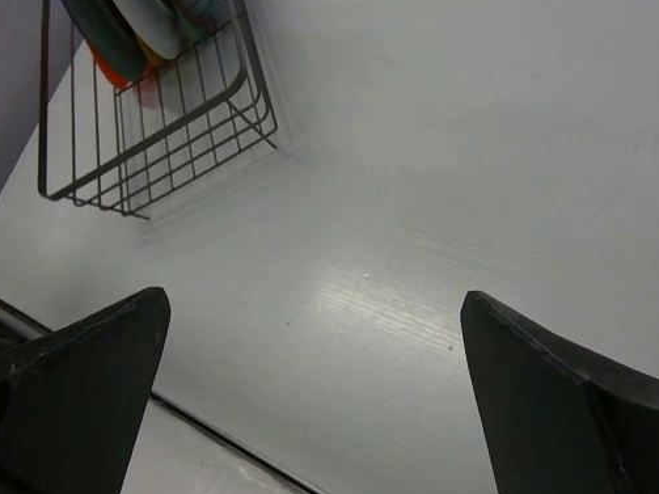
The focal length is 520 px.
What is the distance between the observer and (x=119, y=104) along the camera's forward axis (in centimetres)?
68.8

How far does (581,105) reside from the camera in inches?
15.83

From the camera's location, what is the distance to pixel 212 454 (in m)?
0.45

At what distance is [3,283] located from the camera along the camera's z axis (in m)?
0.68

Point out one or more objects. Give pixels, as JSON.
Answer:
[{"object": "rack", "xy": [151, 147]}]

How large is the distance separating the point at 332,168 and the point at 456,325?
194 millimetres

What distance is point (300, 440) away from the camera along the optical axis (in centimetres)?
42.0

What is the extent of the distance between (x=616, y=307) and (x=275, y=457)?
28.4cm

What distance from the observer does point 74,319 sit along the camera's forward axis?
591 millimetres

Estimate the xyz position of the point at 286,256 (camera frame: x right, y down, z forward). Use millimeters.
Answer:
(-41, 8, 486)

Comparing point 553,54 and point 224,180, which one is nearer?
point 553,54

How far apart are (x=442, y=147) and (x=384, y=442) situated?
0.815 ft

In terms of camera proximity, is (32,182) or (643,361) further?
(32,182)

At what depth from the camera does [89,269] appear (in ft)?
2.00

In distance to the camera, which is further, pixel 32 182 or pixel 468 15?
pixel 32 182

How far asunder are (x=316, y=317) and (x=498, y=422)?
1.109 ft

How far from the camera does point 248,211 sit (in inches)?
20.70

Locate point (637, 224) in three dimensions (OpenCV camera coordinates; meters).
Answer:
(0.217, -0.016, 0.358)
